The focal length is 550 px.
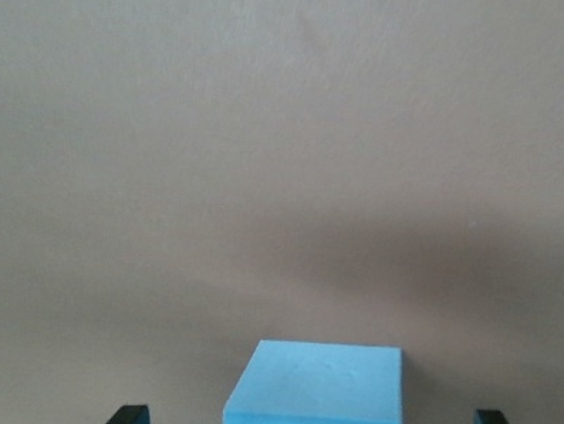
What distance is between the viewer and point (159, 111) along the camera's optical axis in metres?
0.234

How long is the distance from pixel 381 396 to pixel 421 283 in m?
0.053

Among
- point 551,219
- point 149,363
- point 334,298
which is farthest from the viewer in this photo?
point 149,363

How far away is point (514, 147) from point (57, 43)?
0.190m

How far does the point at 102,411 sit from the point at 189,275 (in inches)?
3.14

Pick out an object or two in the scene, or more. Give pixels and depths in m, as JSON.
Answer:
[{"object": "blue block", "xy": [317, 411], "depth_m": 0.180}]

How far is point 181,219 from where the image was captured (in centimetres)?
24.0

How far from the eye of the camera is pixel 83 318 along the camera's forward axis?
25.7 cm

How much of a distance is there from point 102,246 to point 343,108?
0.393 feet

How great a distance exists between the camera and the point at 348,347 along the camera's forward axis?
9.15 inches

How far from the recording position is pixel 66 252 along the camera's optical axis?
0.829 ft

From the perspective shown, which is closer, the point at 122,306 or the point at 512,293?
the point at 512,293

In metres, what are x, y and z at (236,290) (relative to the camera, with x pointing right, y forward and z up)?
(-0.019, 0.241, -0.034)

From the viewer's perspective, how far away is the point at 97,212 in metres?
0.247

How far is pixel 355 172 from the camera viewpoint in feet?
0.730

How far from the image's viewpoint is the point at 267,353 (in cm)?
22.9

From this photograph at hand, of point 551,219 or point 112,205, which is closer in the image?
point 551,219

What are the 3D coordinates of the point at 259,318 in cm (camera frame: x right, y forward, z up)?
(-0.9, 24.1, -4.6)
